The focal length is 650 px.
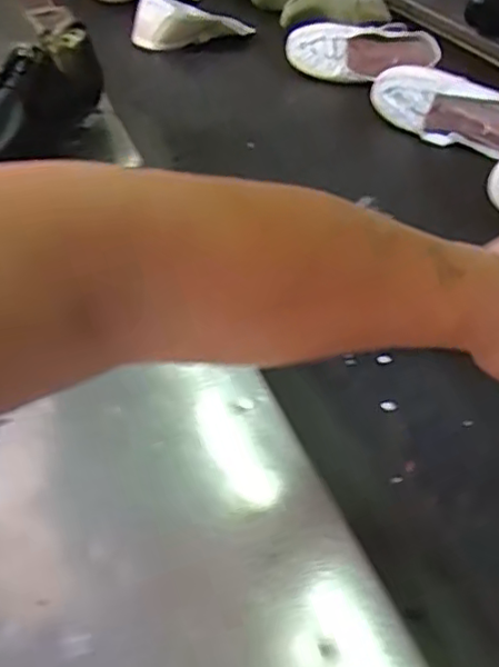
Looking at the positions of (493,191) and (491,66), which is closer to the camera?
(493,191)

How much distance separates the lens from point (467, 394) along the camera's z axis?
50.6cm

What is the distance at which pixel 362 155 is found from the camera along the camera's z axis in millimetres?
985

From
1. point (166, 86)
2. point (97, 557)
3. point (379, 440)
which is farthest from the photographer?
point (166, 86)

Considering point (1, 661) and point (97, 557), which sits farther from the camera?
point (97, 557)

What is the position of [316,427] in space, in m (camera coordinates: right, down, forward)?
(0.046, 0.065, 0.443)

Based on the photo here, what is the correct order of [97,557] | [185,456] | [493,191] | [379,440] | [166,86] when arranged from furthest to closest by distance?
[166,86]
[493,191]
[379,440]
[185,456]
[97,557]

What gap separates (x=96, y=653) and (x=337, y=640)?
116mm

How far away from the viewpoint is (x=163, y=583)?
1.079 feet

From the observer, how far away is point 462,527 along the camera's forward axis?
0.409 metres

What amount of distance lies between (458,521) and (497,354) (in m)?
0.115

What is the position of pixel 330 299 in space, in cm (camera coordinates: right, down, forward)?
(3.4, -1.4, 27.5)

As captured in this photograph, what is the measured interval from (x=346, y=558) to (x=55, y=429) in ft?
0.652

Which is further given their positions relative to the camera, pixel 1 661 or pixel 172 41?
pixel 172 41

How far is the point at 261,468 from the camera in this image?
39.3 cm

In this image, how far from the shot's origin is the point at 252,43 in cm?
123.8

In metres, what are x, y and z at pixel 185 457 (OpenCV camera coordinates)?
(-0.039, 0.075, 0.394)

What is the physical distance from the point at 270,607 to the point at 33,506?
0.145 metres

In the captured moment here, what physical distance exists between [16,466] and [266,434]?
154 millimetres

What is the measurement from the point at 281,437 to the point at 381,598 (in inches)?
4.89

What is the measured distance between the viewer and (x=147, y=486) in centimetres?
37.8

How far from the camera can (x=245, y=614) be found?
0.313 metres

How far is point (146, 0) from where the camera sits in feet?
3.976
